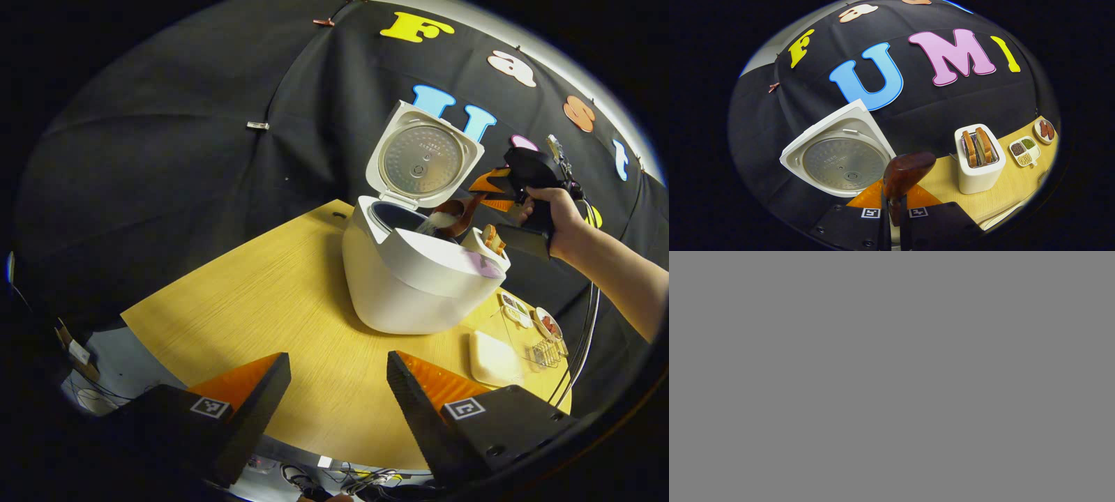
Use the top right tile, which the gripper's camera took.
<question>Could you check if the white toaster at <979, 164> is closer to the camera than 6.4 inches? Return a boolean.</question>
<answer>False</answer>
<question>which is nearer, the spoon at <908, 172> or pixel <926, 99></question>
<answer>spoon at <908, 172></answer>
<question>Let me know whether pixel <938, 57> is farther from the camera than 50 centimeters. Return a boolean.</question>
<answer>False</answer>
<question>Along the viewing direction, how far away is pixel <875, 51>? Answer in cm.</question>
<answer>34.3</answer>
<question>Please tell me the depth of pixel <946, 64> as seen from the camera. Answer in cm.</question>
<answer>34.4</answer>
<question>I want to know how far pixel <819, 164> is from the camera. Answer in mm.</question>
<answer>187</answer>
